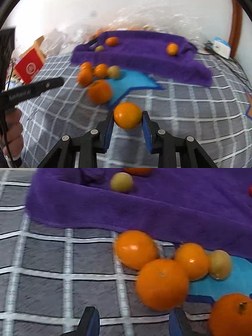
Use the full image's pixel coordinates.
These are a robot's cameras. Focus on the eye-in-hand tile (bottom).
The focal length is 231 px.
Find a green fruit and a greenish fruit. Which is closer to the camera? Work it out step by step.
Green fruit: pixel (121, 181), depth ≈ 24.0 cm
Greenish fruit: pixel (219, 264), depth ≈ 19.5 cm
Compare the depths: 19.5 < 24.0
Answer: greenish fruit
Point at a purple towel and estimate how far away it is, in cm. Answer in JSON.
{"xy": [194, 219], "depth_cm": 20.6}
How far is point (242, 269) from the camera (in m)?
0.226
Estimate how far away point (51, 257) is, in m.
0.182
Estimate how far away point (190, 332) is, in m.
0.093
